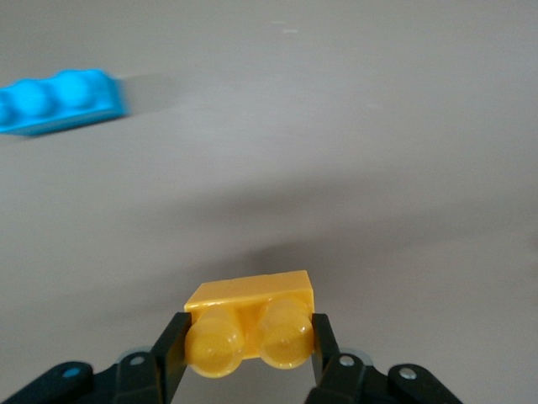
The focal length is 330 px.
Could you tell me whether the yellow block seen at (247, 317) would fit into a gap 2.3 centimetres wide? No
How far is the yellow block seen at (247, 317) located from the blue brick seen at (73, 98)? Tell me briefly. My estimate is 21.2 centimetres.
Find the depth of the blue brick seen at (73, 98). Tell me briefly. I'd estimate 24.4 centimetres.
